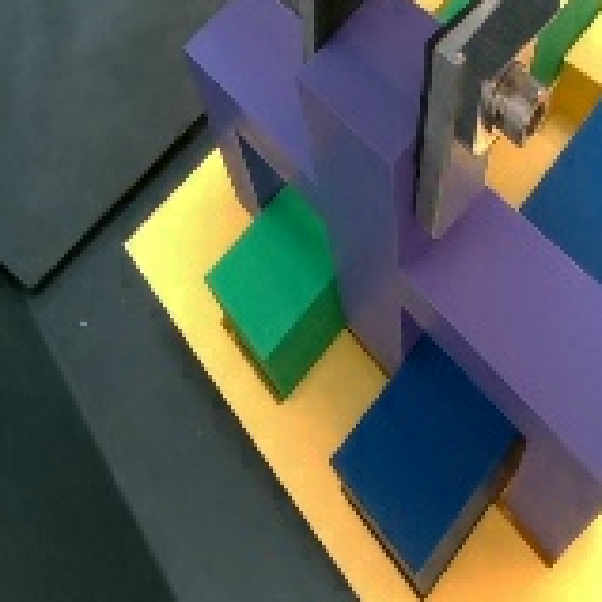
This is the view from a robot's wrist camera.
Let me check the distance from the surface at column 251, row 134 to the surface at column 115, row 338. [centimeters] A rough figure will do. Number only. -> 16
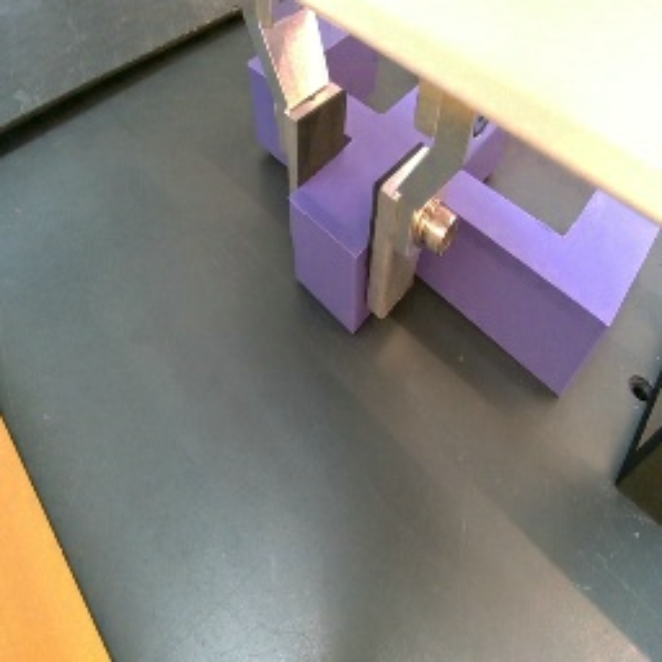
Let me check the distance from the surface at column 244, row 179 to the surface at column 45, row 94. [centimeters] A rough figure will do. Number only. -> 12
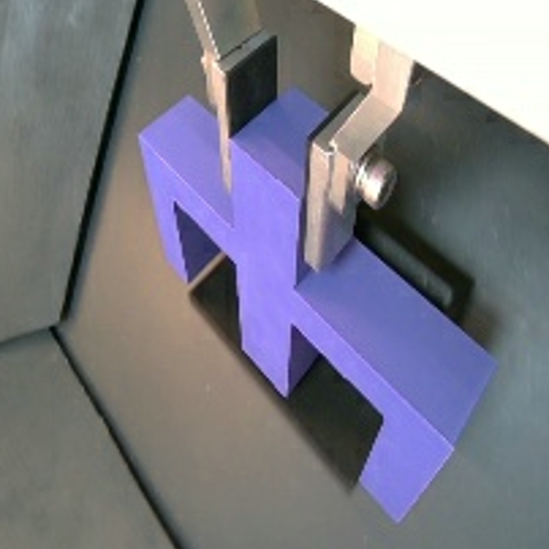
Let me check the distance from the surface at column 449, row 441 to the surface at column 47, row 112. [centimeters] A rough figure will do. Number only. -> 32
